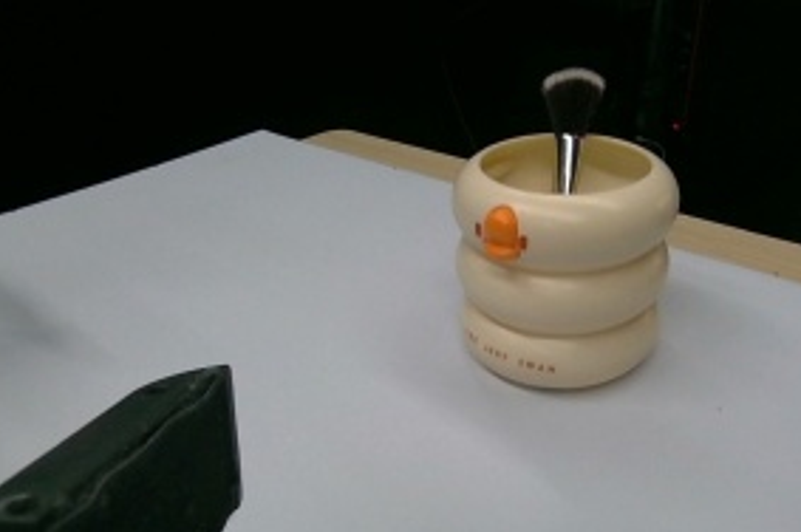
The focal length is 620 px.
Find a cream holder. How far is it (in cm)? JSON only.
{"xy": [561, 256], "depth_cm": 25.3}
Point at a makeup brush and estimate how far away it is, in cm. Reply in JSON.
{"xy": [573, 86], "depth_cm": 29.3}
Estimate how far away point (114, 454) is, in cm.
6.4
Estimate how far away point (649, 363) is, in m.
0.312
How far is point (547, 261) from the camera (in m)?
0.255
